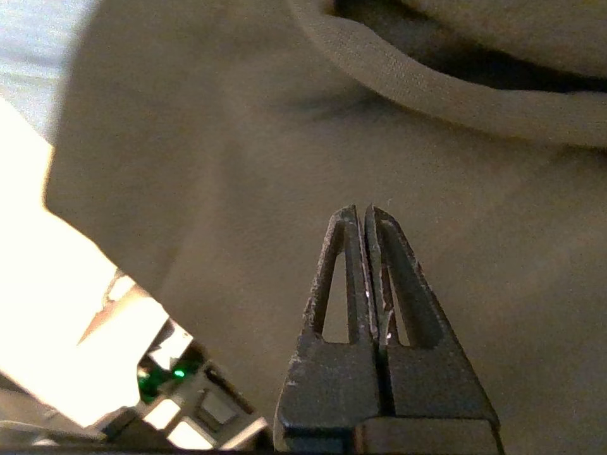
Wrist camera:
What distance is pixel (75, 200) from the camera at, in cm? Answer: Around 22.0 cm.
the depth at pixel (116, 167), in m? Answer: About 0.214 m from the camera.
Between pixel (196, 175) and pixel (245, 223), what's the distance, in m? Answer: roughly 0.036 m
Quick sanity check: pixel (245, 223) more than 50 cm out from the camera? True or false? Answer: False.
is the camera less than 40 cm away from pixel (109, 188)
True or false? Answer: True.
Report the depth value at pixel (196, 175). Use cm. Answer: About 20.6 cm.
